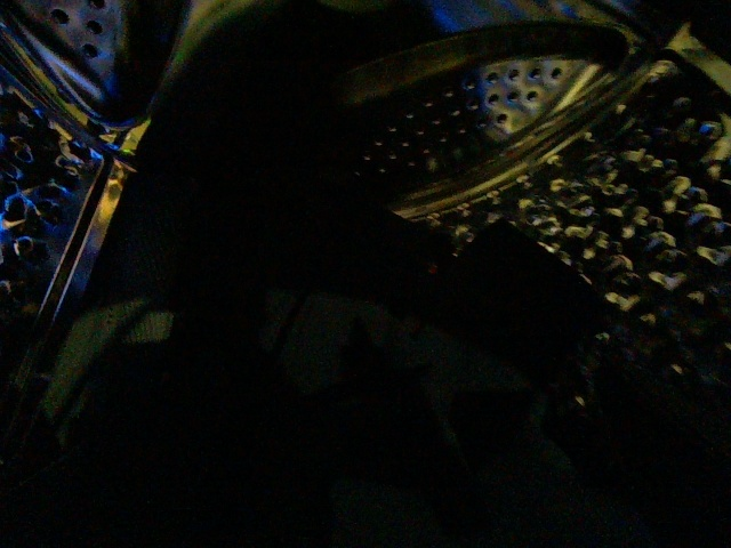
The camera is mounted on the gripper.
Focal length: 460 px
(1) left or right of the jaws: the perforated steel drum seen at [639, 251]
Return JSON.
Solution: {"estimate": "right"}
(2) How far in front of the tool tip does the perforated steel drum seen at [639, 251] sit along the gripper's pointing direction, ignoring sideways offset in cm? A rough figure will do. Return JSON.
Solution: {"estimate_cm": 20}
